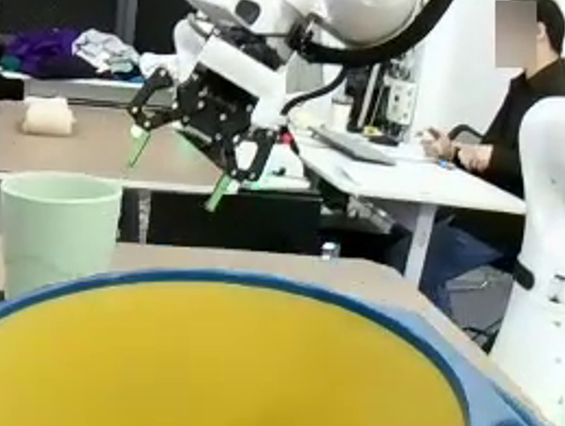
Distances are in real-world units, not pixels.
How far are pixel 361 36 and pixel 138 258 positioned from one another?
367 mm

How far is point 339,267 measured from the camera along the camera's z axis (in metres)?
0.995

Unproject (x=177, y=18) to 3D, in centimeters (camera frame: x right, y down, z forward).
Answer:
(-57.7, -111.5, 440.3)

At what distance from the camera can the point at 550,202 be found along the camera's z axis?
91.5 centimetres

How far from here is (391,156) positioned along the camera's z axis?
8.033 ft

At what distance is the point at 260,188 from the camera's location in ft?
6.227

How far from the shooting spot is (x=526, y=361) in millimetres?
919

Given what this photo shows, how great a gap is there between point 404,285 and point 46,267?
21.49 inches

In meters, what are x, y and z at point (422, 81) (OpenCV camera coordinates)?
(0.832, -0.779, 4.609)

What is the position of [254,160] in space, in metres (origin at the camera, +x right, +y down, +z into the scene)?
(-0.028, -0.052, 0.787)

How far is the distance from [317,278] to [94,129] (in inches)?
56.67

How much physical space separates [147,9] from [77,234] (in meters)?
4.049

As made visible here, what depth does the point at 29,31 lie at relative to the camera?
13.711 feet

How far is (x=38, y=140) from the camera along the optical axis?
6.484ft

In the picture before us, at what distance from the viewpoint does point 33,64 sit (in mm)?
3619

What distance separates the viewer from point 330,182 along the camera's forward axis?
6.609 feet
